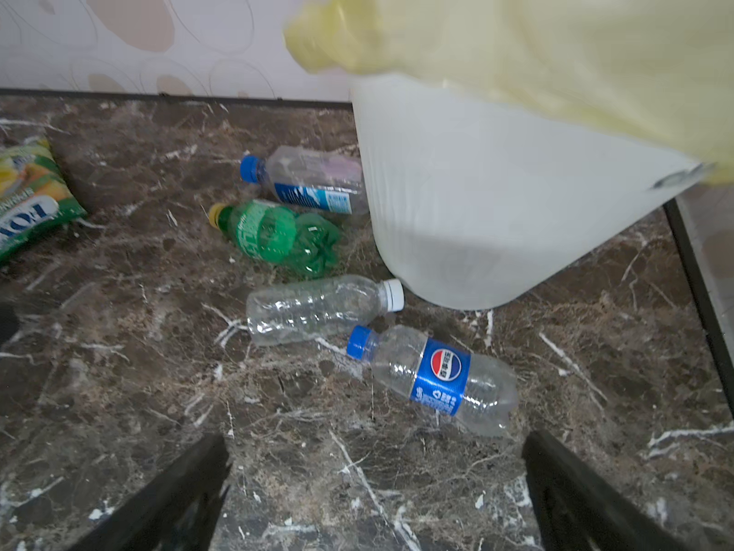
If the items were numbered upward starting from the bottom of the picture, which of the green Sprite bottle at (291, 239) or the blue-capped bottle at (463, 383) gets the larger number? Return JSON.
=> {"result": "the green Sprite bottle"}
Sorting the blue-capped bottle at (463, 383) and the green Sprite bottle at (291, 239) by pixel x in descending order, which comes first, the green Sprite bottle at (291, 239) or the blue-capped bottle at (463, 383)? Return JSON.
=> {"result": "the blue-capped bottle"}
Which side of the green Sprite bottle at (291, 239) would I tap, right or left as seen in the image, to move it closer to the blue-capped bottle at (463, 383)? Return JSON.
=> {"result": "left"}
